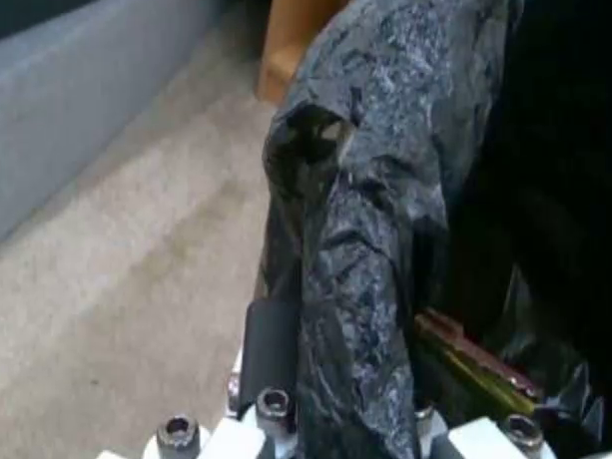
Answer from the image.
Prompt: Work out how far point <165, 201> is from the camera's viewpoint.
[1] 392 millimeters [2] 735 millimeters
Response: [2] 735 millimeters

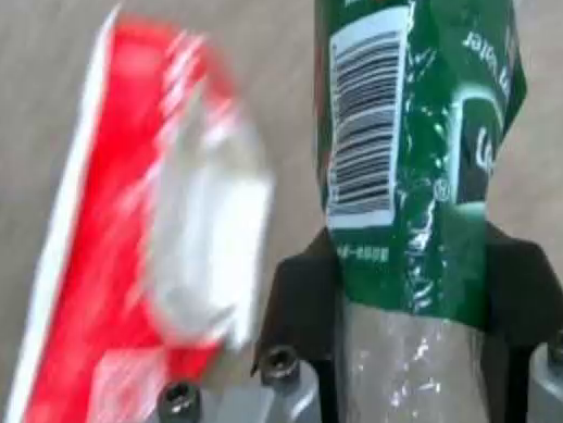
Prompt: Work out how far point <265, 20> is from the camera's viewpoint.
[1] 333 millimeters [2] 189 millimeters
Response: [1] 333 millimeters

